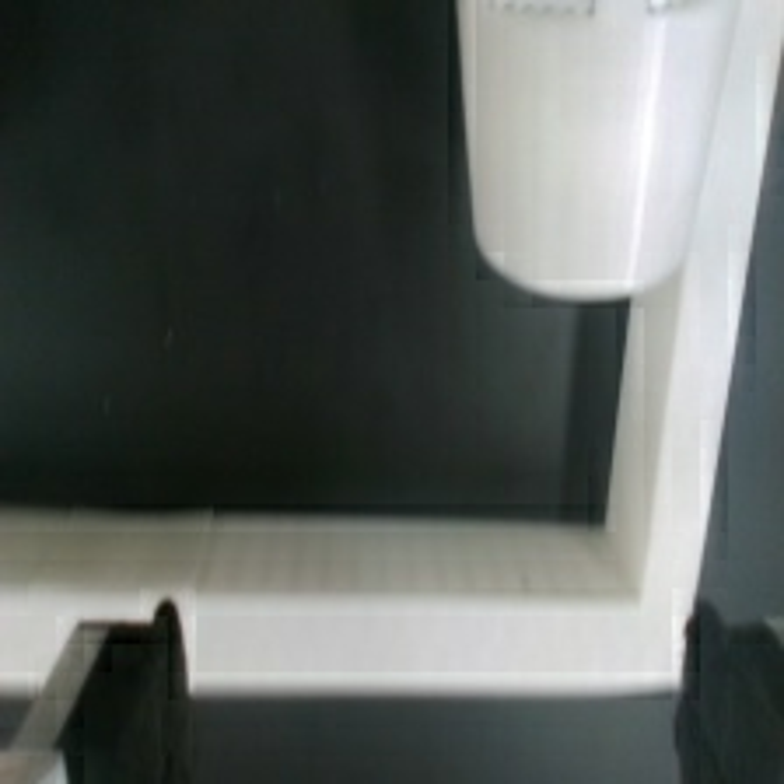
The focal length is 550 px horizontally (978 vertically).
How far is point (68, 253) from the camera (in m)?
0.183
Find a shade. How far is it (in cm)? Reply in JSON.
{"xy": [579, 141], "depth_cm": 12.6}
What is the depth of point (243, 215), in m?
0.184
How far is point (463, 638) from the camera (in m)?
0.187
